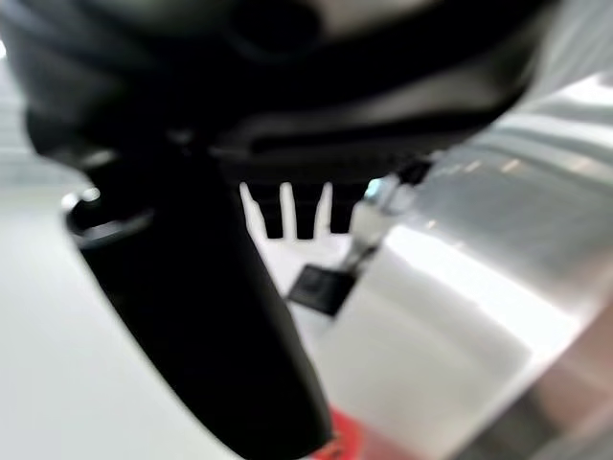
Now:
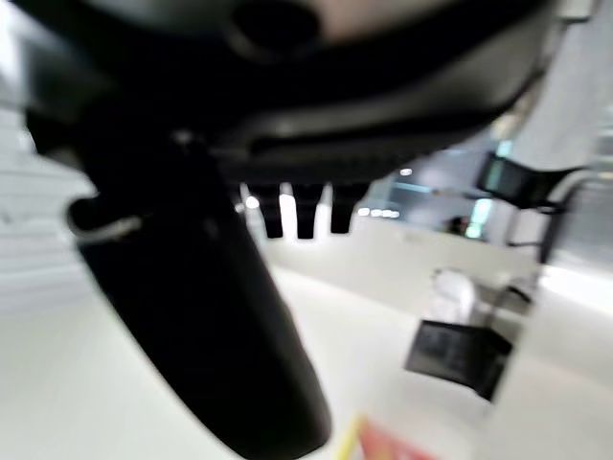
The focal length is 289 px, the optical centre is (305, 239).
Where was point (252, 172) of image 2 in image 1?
on the gripper
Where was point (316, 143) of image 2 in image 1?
on the gripper
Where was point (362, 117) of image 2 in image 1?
on the gripper
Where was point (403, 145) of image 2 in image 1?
on the gripper
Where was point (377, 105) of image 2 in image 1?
on the gripper
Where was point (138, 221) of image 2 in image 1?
on the gripper
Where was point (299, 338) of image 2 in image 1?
on the gripper
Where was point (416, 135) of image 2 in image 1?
on the gripper
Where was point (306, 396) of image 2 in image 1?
on the gripper
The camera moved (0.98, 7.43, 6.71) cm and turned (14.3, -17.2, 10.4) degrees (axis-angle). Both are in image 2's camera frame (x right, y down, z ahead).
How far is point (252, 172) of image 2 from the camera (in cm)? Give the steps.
Same point in image 1: it moves with the camera, so can't triangulate
Depth by eye ~ 7.2 cm
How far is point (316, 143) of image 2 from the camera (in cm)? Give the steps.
Same point in image 1: it moves with the camera, so can't triangulate
Depth by eye ~ 6.2 cm
